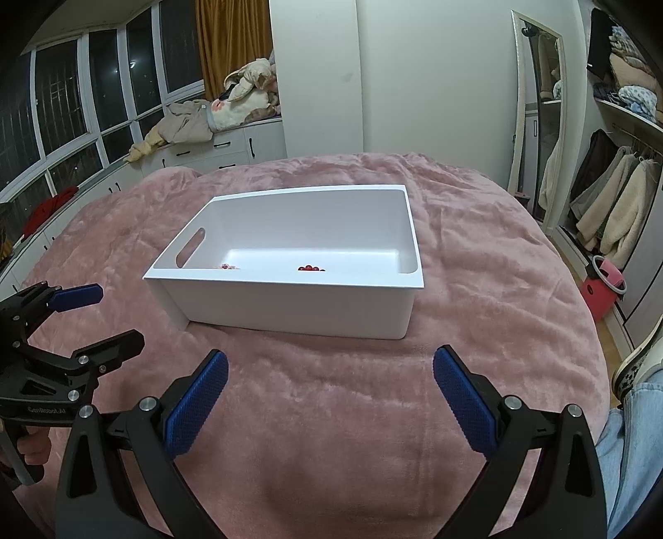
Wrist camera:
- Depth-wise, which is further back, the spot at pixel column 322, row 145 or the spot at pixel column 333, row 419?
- the spot at pixel column 322, row 145
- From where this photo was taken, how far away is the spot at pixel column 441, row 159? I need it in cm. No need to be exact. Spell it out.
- one hundred thirteen centimetres
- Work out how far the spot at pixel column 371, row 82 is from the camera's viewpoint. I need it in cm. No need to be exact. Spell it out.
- ninety-one centimetres
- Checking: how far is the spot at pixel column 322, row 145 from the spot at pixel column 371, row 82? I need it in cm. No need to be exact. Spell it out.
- forty centimetres
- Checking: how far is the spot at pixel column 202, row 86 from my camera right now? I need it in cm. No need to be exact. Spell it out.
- one hundred fifty-eight centimetres
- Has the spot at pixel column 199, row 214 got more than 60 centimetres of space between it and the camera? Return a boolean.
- false
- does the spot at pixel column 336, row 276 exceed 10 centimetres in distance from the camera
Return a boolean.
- true
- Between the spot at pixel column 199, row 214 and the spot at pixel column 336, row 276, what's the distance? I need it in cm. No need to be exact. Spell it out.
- twenty-five centimetres
